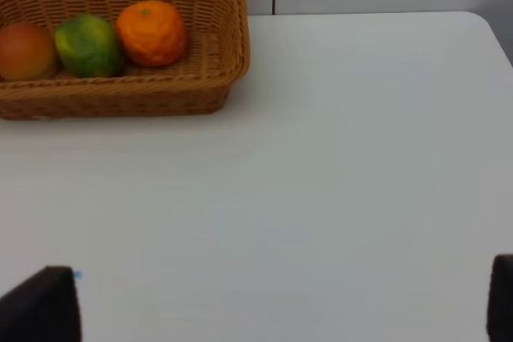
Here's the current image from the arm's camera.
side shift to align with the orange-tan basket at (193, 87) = left: 0.060 metres
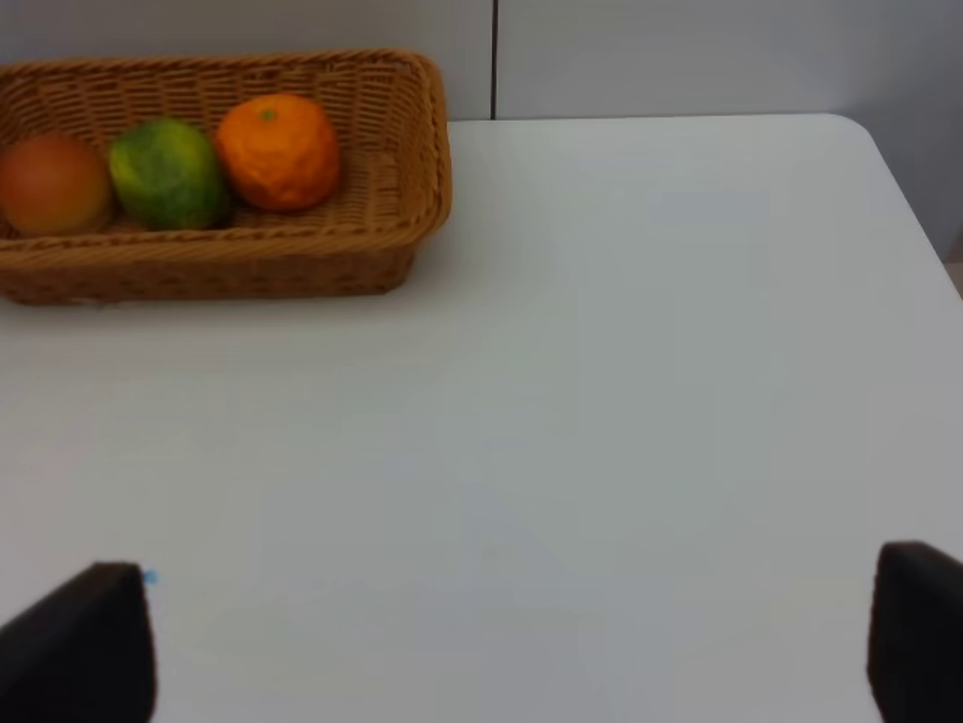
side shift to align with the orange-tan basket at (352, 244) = left: 0.060 metres
